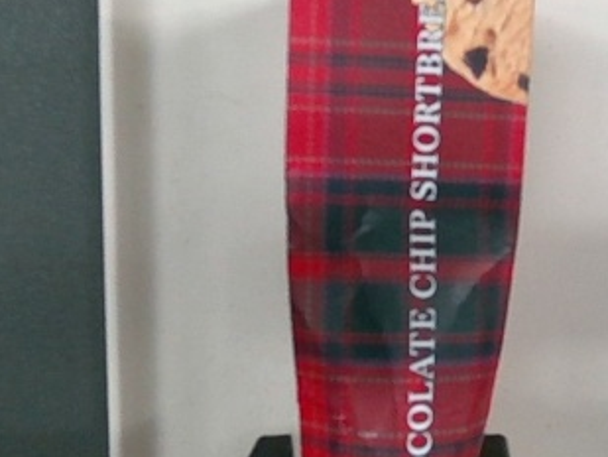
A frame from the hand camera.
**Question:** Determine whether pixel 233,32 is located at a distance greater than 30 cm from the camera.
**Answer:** No.

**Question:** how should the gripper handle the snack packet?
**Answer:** hold it gently so the biscuits inside don't get crushed.

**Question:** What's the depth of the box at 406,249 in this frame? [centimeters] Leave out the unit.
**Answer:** 12.1

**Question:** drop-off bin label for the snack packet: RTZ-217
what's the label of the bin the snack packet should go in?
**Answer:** bin RTZ-217

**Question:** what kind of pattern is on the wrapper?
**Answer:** red and green tartan plaid

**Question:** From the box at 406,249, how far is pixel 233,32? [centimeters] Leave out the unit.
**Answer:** 9.8

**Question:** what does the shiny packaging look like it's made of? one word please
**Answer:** plastic

